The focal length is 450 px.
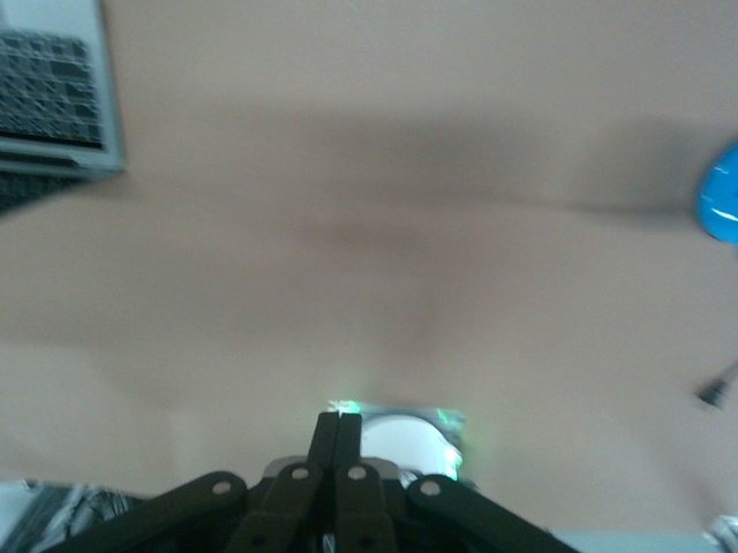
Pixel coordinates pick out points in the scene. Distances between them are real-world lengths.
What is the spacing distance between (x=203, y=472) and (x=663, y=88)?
2.685ft

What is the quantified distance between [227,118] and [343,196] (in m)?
0.141

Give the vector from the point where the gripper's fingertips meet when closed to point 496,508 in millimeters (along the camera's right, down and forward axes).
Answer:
(40, -7, -62)

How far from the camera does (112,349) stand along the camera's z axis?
1.971ft

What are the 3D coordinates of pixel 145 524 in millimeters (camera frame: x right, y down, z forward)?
(-49, 53, 95)

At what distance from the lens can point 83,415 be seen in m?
0.665

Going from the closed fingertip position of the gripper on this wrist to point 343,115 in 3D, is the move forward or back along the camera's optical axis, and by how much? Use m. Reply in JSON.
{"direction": "forward", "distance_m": 0.284}

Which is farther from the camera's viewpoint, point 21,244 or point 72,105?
point 21,244

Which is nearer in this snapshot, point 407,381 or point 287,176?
point 287,176

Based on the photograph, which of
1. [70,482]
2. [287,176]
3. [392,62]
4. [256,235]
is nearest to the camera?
[392,62]

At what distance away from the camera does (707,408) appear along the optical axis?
659mm

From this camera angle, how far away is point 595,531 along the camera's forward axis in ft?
2.693

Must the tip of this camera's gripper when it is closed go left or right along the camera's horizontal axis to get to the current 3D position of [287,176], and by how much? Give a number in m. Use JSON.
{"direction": "left", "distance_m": 0.080}

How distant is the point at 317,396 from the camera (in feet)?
2.120

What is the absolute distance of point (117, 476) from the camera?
29.05 inches

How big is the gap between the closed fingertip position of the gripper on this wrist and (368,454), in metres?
0.496

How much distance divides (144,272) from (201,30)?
0.931 ft

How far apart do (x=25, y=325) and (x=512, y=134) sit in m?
0.646

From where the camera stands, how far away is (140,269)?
53.7 cm

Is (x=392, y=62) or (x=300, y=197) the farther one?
(x=300, y=197)

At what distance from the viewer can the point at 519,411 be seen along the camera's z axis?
0.662m

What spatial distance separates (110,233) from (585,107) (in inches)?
21.06

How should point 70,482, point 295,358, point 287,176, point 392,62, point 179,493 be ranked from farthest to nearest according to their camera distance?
point 70,482, point 295,358, point 287,176, point 392,62, point 179,493

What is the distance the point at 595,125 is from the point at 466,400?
1.311ft

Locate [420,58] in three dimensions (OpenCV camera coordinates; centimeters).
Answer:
(4.6, -20.9, 42.1)

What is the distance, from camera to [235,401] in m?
0.651

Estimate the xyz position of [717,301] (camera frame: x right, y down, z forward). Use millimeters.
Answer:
(441, 29, 563)
